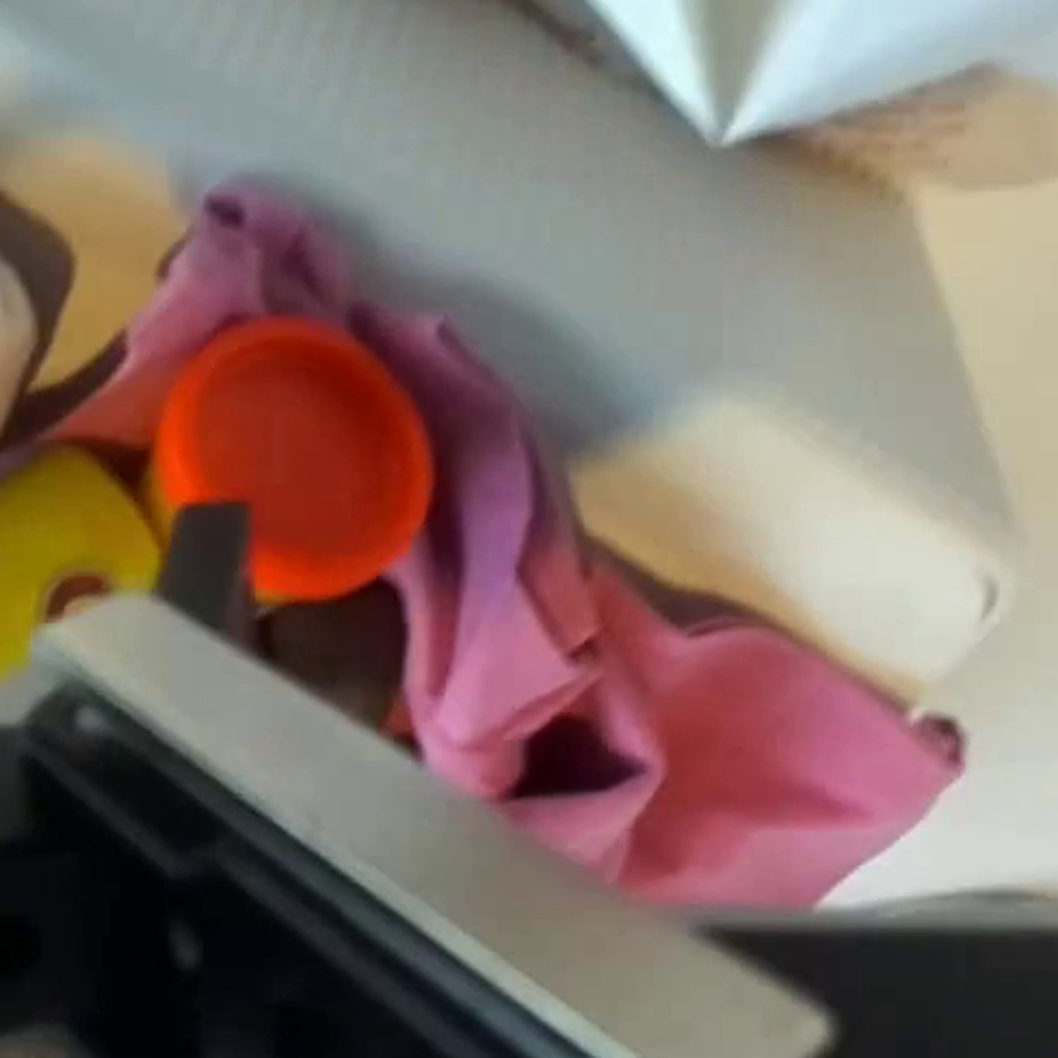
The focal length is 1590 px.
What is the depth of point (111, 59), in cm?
28.3
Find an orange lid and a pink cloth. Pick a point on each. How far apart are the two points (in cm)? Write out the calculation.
Orange lid: pixel (284, 429), depth: about 28.5 cm
Pink cloth: pixel (697, 758), depth: about 33.5 cm
Difference across the image: about 11.1 cm
Depth difference = 33.5 - 28.5 = 5.0 cm
Straight-line distance = sqrt(difference across the image^2 + depth difference^2) = sqrt(11.1^2 + 5.0^2) = 12.2 cm
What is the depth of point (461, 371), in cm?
30.1
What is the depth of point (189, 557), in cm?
14.0
